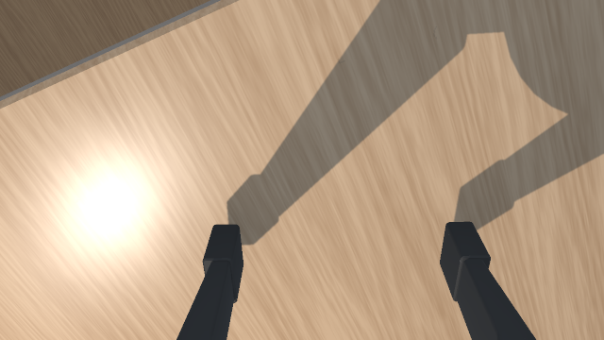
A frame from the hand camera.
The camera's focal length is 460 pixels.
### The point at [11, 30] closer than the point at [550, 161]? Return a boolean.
False

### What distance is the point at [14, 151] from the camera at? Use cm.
15.2 cm

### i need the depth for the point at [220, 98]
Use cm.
14.7 cm

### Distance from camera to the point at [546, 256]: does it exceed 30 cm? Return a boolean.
False

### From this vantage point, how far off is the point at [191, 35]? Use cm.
13.7 cm

